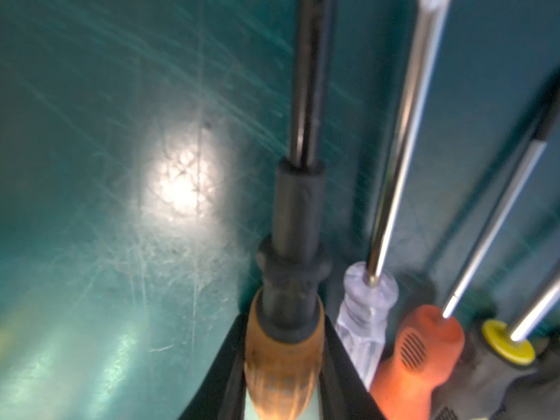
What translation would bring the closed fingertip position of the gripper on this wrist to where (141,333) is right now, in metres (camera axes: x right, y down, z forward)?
(-0.061, 0.000, 0.003)

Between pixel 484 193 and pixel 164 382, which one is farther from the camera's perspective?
pixel 164 382

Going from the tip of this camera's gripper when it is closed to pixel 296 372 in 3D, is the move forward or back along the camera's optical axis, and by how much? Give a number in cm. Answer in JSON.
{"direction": "back", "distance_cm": 2.2}

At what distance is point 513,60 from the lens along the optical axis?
0.048 meters

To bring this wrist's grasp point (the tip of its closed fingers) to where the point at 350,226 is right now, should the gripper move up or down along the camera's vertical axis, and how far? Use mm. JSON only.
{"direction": "up", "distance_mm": 44}

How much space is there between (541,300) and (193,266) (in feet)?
0.368

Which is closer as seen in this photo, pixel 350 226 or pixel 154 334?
pixel 350 226

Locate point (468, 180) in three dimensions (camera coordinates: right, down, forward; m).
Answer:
(0.048, -0.007, 0.062)

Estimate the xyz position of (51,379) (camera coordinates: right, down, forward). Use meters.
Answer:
(-0.120, 0.083, 0.121)

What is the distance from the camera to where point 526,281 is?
0.084 meters

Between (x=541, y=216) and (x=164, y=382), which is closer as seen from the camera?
(x=541, y=216)

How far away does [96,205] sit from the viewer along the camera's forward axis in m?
0.064

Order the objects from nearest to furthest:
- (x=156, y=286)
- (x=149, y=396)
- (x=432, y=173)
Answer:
(x=432, y=173), (x=156, y=286), (x=149, y=396)

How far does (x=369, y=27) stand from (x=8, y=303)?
0.144 meters

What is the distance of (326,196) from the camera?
0.065 metres

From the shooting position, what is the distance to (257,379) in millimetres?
77

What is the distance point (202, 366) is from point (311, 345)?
7.1 cm

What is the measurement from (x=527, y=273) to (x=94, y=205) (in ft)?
0.448

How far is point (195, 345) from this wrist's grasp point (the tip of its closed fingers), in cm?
4.1

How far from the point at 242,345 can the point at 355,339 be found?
0.038 meters

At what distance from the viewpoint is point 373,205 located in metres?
0.067

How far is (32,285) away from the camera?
0.267ft

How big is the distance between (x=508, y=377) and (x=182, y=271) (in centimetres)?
11.5

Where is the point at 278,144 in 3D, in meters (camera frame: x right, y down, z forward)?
(-0.001, -0.015, 0.056)

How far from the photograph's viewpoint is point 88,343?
10.2cm

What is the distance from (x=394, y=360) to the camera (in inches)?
3.47

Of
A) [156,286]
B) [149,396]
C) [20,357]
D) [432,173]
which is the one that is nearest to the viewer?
[432,173]
